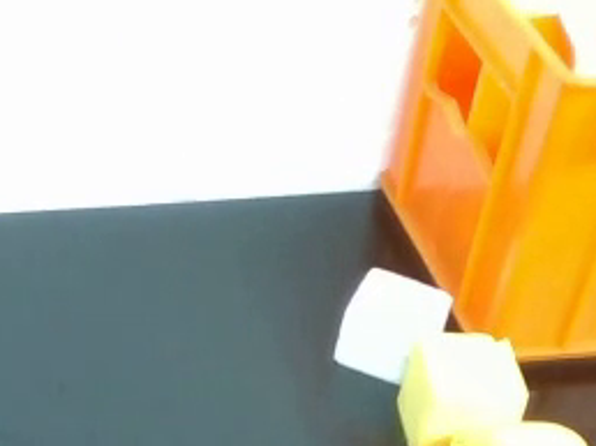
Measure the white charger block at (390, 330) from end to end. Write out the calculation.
Actual span ≈ 4.3 cm
Edges: (374, 374), (410, 277)
Apparent span = √((410 - 374)² + (374 - 277)²) = 103 px
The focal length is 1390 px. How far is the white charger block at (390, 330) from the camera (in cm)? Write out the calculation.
Distance = focal length × actual span / apparent span = 1390 × 4.3 / 103 = 58.0 cm
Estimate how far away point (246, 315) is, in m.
0.590
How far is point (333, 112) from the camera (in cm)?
63.8
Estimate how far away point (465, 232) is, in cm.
58.4
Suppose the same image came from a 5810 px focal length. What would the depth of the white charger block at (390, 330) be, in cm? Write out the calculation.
Distance = focal length × actual span / apparent span = 5810 × 4.3 / 103 = 242.6 cm
